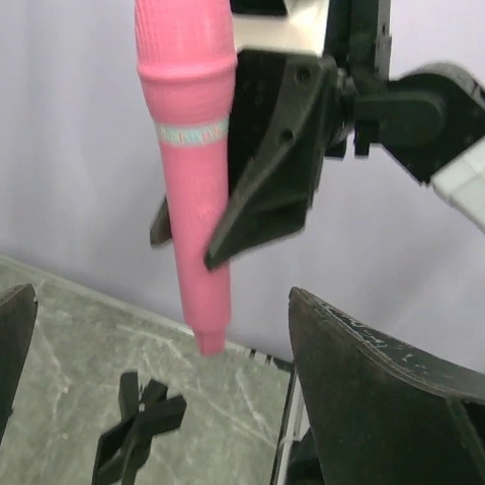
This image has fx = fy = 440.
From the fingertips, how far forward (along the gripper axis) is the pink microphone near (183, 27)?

0.098 m

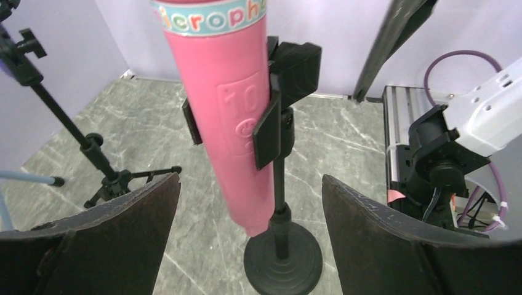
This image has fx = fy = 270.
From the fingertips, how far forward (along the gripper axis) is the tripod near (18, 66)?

0.130 m

